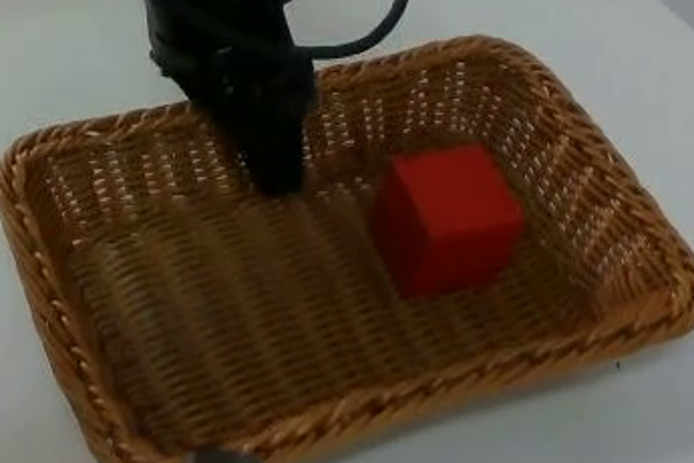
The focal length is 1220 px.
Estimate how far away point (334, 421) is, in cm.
50.3
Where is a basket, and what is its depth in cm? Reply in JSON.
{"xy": [210, 313], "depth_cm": 58.8}
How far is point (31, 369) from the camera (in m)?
0.573
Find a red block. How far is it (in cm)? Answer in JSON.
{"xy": [447, 212], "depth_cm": 56.8}
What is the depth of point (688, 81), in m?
0.745
